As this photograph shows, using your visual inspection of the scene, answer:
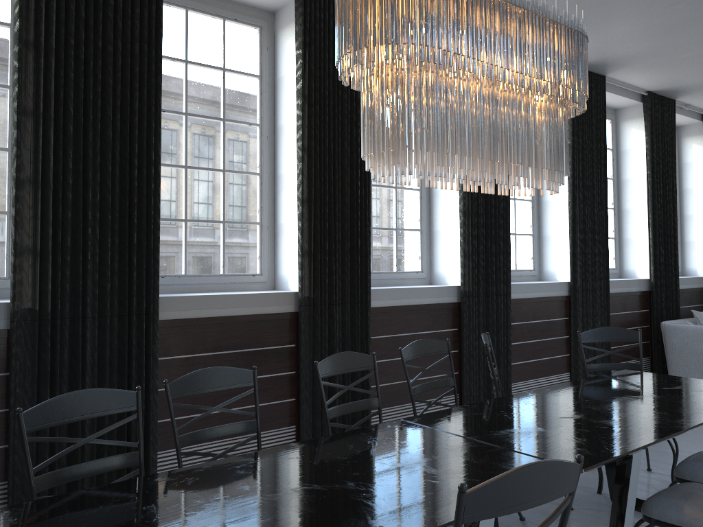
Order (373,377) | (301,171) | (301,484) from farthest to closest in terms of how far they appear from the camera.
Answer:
1. (373,377)
2. (301,171)
3. (301,484)

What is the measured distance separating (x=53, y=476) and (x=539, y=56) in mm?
2283

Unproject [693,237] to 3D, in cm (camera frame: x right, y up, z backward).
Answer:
(444, 2, -792)

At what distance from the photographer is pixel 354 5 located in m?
2.01

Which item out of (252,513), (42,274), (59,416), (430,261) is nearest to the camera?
(252,513)

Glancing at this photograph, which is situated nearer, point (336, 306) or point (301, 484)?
point (301, 484)

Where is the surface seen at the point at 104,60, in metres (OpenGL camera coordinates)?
(-1.32, 0.95, -3.24)

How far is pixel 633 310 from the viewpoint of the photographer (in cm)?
657

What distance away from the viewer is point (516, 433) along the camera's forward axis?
2457mm

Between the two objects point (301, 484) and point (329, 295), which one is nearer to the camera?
point (301, 484)

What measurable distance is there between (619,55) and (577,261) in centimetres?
195

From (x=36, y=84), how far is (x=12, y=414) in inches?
63.5

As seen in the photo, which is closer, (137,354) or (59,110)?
(59,110)

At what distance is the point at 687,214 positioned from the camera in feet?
26.2

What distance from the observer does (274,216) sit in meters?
4.30

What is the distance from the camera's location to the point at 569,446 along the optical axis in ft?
7.46

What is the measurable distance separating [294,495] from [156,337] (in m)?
1.80

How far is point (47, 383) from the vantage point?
298cm

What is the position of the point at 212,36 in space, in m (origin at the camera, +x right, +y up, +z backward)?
(-0.93, 1.36, -4.08)

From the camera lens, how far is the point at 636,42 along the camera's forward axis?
5.29 meters

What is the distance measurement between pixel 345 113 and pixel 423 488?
9.32 ft

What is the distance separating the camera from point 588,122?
19.7ft

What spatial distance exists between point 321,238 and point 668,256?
15.6 ft
